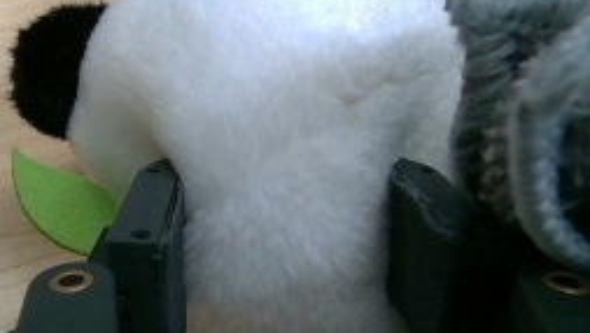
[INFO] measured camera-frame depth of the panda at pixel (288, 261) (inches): 3
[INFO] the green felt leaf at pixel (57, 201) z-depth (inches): 5
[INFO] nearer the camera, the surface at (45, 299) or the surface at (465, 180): surface at (45, 299)
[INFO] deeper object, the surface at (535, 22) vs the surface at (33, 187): surface at (33, 187)
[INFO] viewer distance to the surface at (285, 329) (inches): 3
